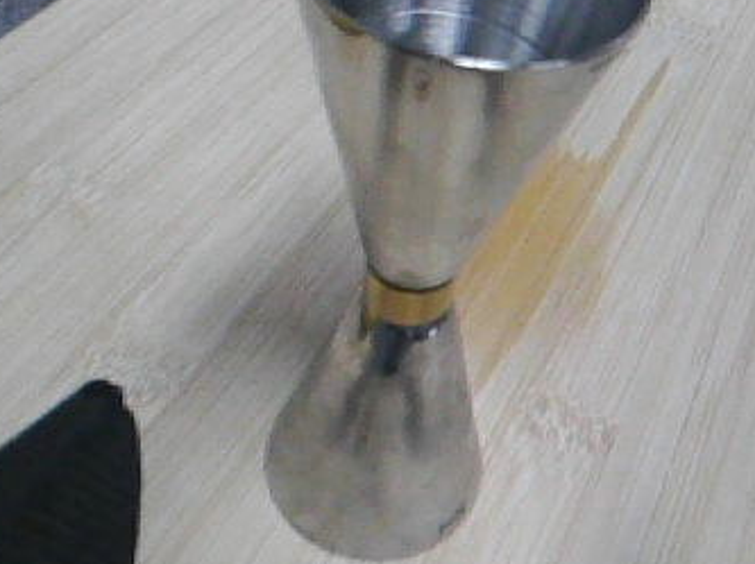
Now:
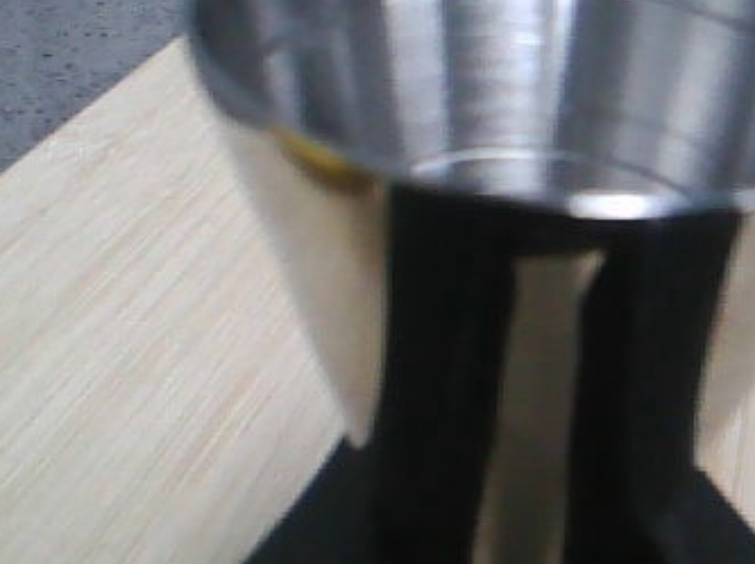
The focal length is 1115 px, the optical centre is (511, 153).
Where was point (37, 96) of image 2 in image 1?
out of view
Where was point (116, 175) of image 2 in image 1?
out of view
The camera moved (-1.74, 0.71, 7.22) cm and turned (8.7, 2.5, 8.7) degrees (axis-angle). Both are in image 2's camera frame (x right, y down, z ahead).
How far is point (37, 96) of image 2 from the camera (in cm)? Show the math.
In image 1: out of view, so can't triangulate
Estimated depth ≈ 30.0 cm
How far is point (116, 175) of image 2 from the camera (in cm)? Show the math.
In image 1: out of view, so can't triangulate
Estimated depth ≈ 24.3 cm
